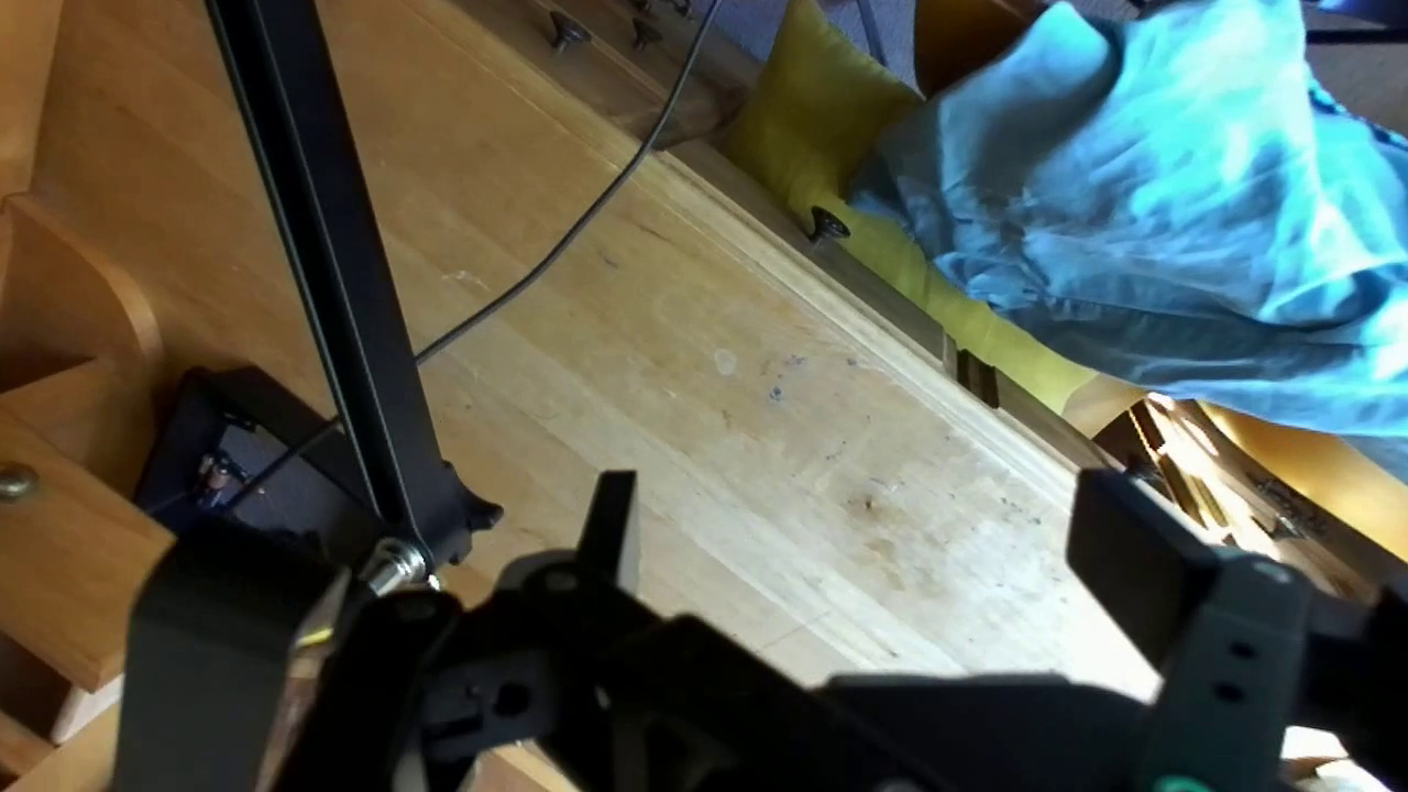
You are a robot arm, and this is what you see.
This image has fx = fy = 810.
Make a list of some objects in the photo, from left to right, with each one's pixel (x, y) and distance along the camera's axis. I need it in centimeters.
- wooden drawer: [75, 556]; 41.5 cm
- wooden drawer: [627, 86]; 58.3 cm
- yellow pillow: [818, 105]; 68.0 cm

